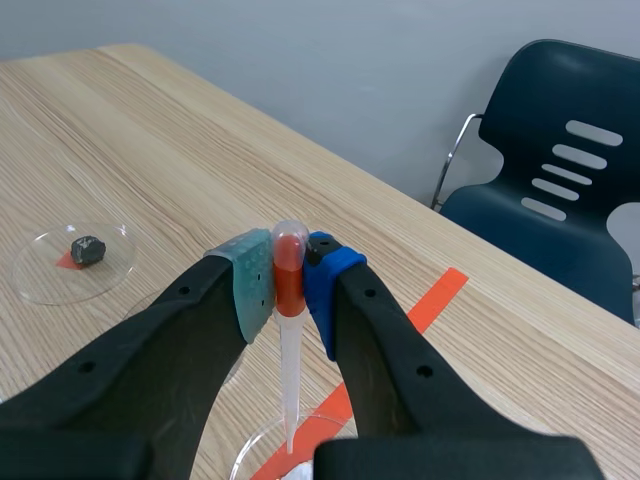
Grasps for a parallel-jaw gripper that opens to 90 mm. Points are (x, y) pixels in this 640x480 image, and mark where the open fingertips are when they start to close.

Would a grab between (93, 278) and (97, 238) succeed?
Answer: Yes

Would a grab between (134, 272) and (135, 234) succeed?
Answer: No

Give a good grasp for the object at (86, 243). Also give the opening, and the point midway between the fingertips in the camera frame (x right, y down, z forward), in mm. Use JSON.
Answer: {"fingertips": [[60, 273], [116, 241]], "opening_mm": 49, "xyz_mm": [-194, 15, 319]}

